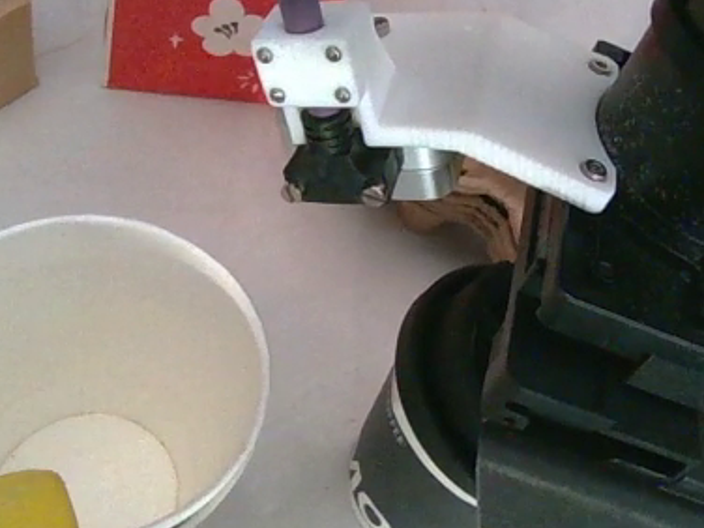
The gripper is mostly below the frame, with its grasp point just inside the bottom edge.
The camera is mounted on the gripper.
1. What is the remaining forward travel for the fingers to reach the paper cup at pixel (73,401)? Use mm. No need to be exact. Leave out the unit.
143
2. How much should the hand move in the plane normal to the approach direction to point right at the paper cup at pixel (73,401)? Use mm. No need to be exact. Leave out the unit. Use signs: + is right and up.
(-131, -99)
